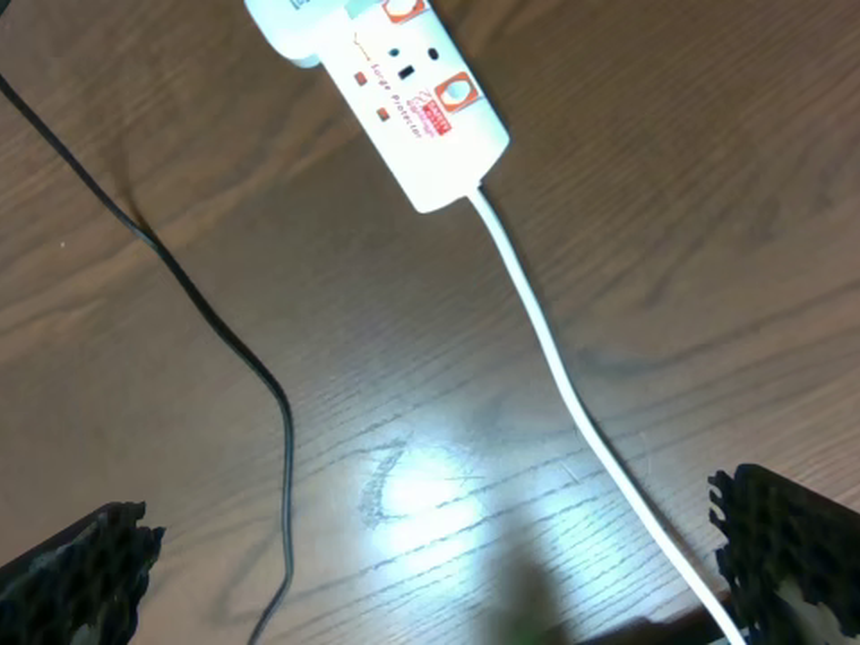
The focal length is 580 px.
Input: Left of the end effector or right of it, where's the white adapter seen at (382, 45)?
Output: Left
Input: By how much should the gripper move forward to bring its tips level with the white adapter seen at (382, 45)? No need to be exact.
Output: About 10 inches
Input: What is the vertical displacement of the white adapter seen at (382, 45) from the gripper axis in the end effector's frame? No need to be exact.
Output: Up 3 inches
